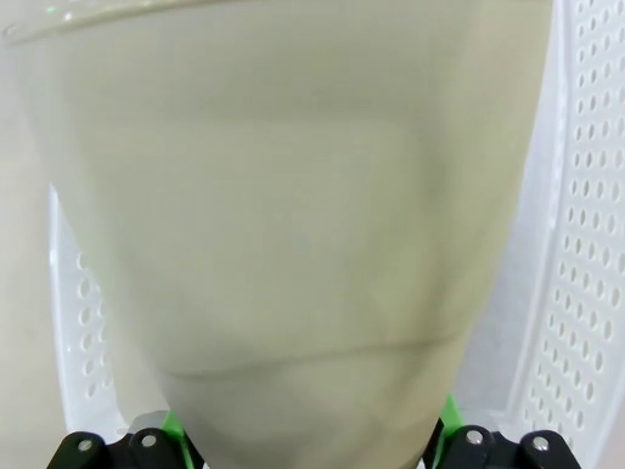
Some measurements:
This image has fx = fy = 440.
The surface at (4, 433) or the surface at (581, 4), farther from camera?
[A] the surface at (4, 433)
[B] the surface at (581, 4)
[A]
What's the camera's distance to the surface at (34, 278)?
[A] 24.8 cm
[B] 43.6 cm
[A]
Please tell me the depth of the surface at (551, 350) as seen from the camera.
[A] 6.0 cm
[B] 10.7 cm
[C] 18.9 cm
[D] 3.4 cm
[C]
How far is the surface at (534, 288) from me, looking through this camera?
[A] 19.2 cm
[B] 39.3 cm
[A]
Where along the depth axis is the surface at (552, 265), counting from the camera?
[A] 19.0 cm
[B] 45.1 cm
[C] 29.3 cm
[A]
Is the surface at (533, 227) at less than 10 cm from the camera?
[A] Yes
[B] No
[B]
